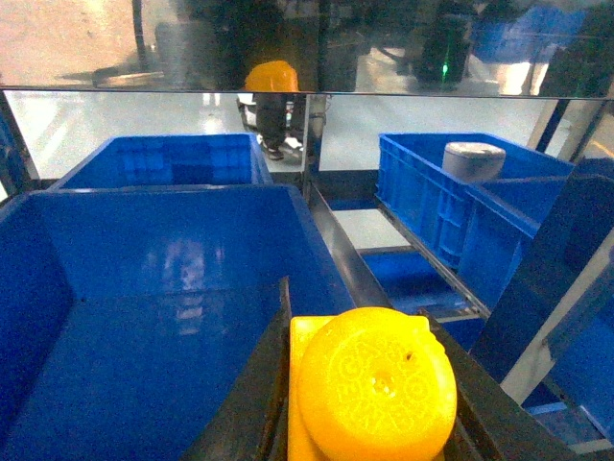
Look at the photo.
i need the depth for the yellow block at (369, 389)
Around 64 mm.
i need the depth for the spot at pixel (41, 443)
Around 385 mm.
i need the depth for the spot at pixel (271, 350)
Around 74 mm.
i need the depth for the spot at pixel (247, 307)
Around 570 mm.
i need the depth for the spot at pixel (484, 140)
Around 1053 mm.
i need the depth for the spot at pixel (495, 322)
Around 280 mm.
